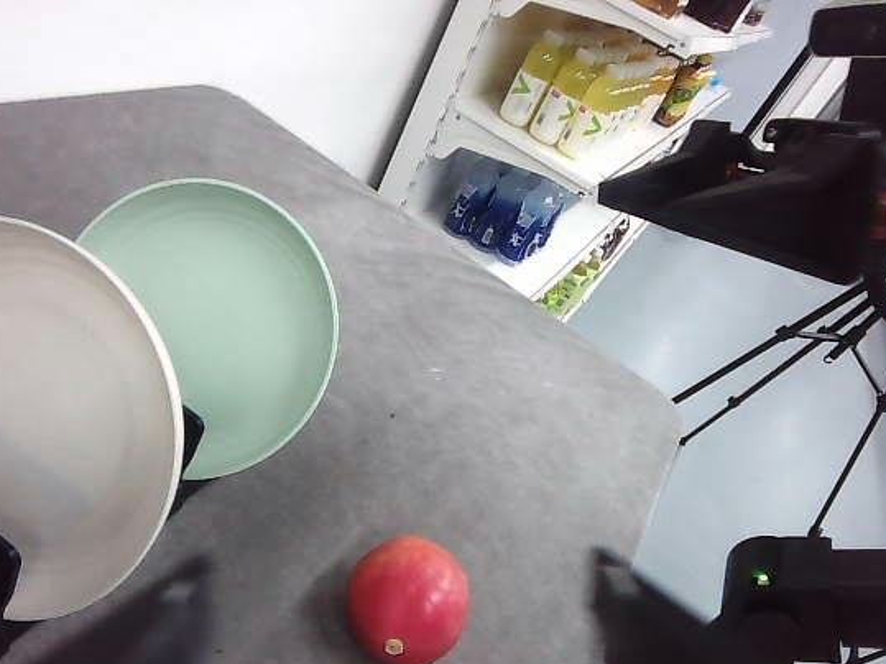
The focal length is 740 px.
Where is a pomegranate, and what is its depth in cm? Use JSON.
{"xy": [406, 592], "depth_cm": 45.8}
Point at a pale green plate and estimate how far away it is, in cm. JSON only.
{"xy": [230, 280], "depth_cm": 52.6}
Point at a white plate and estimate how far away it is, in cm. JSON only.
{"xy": [18, 377], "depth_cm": 39.9}
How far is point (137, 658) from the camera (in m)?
0.093
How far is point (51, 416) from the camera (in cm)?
39.9
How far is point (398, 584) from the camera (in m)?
0.460
